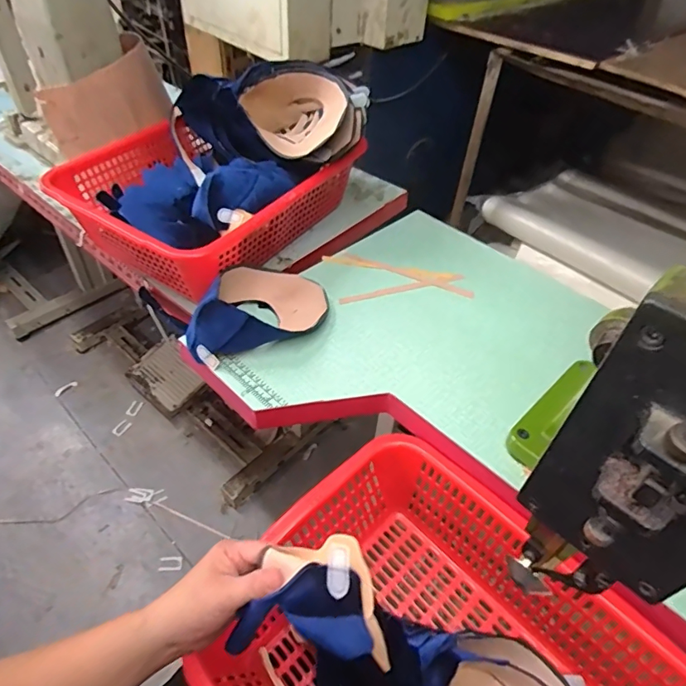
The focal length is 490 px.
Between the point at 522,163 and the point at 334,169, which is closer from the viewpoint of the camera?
the point at 334,169

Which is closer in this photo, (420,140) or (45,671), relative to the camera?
(45,671)

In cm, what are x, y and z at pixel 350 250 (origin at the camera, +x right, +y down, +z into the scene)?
(1.2, -15.1, 79.5)

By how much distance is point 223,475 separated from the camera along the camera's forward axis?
1273mm

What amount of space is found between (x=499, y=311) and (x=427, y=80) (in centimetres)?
101.6

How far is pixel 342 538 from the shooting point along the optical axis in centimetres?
36.5

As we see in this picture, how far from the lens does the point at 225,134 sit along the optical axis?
0.74 meters

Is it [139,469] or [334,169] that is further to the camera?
[139,469]

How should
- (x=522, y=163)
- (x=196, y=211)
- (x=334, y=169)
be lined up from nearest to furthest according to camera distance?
1. (x=196, y=211)
2. (x=334, y=169)
3. (x=522, y=163)

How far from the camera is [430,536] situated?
619 millimetres

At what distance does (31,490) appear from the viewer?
1.23 metres

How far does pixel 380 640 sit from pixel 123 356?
1.37 meters

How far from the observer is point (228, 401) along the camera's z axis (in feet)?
4.62

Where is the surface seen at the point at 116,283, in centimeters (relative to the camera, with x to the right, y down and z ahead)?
(-78.2, -20.4, 167.6)

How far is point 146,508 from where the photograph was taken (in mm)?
1217

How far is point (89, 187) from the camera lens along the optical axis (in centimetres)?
74.0

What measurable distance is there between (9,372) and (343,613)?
4.968ft

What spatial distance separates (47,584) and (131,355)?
2.113 ft

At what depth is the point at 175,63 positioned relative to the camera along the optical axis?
2.29m

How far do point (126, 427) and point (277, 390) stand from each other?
3.153 ft

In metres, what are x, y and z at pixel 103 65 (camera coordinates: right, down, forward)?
(-0.368, -0.427, 0.748)

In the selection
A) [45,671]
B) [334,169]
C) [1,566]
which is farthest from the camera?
[1,566]

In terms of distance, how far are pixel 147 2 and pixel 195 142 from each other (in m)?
1.71
